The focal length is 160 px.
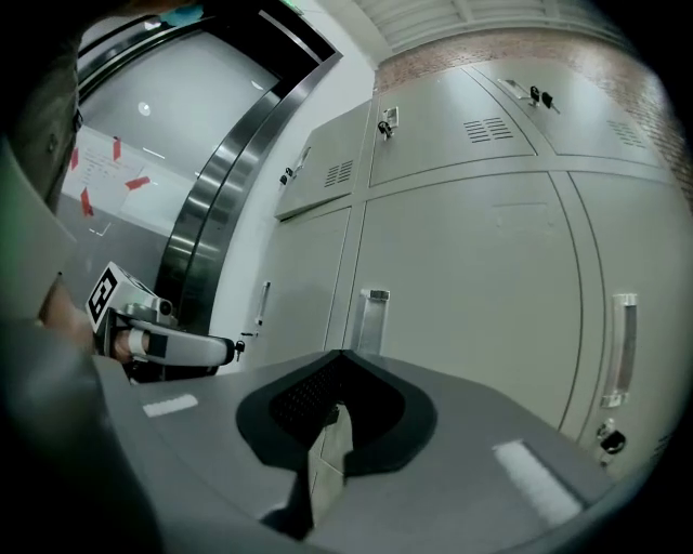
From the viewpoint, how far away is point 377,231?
235 mm

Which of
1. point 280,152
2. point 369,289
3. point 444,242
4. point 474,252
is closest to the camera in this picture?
point 474,252

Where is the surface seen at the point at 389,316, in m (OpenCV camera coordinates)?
(0.052, 0.053, 0.189)

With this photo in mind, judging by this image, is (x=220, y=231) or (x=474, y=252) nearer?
(x=474, y=252)

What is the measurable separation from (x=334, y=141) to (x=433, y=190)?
37.4 centimetres

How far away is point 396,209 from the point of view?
0.224m

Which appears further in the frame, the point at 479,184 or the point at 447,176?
the point at 447,176

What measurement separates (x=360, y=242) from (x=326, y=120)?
85.1cm

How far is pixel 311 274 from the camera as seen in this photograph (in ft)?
0.974

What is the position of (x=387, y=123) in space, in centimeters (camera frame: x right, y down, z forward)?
(8.2, -29.5, 25.3)

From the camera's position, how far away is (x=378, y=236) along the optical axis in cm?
23.1

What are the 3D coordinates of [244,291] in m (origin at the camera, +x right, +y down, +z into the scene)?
(-0.283, 0.054, 0.412)

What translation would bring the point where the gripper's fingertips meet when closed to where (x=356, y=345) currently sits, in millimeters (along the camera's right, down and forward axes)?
(21, 43, 96)

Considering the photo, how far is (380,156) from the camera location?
0.910 ft

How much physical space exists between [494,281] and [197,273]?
0.534 metres

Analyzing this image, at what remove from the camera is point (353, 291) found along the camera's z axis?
23.1cm

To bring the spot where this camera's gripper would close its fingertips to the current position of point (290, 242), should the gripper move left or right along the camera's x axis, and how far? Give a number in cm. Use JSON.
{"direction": "left", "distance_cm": 12.4}

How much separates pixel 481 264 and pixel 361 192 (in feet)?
0.744

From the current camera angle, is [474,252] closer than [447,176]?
Yes

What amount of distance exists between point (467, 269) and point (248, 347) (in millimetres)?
480

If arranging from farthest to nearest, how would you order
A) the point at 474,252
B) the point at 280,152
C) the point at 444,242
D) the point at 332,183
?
the point at 280,152 > the point at 332,183 > the point at 444,242 > the point at 474,252

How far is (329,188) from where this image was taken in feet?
1.110

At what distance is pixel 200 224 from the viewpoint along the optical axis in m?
0.325

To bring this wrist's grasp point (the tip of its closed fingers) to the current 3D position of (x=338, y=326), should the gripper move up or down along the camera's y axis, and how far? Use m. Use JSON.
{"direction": "down", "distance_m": 0.025}

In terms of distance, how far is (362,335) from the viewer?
203 mm

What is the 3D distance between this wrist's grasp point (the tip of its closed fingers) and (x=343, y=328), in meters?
0.119

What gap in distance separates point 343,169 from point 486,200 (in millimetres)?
293
